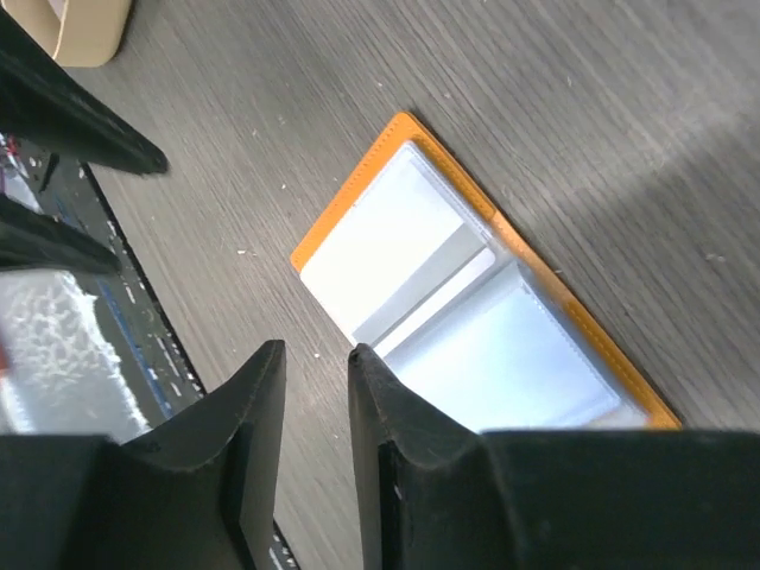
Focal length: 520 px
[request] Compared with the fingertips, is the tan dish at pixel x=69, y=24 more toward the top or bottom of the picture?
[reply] top
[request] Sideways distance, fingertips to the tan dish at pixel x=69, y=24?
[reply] 14.9 centimeters to the left
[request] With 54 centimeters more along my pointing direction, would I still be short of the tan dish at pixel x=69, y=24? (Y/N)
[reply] N
